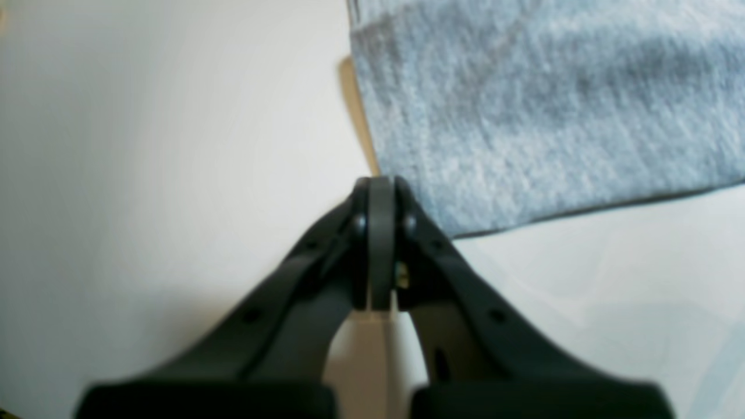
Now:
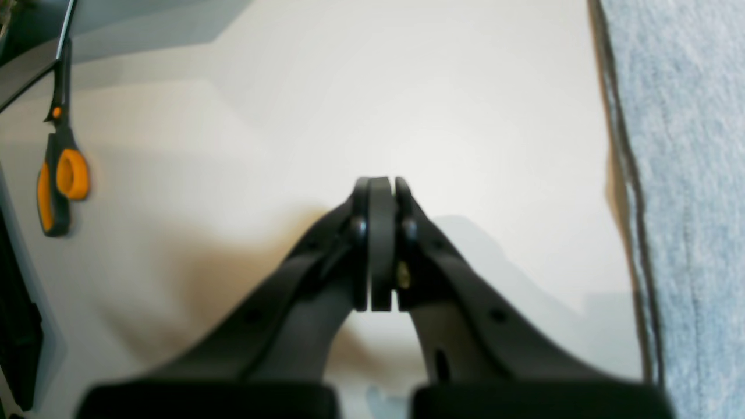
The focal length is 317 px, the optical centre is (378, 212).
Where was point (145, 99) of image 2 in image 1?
out of view
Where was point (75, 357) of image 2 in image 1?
out of view
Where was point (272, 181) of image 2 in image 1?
out of view
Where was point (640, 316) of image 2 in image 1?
out of view
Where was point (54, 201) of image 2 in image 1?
out of view
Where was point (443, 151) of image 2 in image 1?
out of view
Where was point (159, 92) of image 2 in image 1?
out of view
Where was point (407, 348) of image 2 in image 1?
out of view
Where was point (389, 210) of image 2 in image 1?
on the gripper
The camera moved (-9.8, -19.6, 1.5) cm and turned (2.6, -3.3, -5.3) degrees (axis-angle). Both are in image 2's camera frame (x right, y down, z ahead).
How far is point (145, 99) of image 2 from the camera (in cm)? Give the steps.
Same point in image 1: out of view, so can't triangulate
Depth by eye ≈ 28.8 cm
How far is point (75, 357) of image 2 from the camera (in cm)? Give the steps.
Same point in image 1: out of view, so can't triangulate
Depth by eye ≈ 29.4 cm
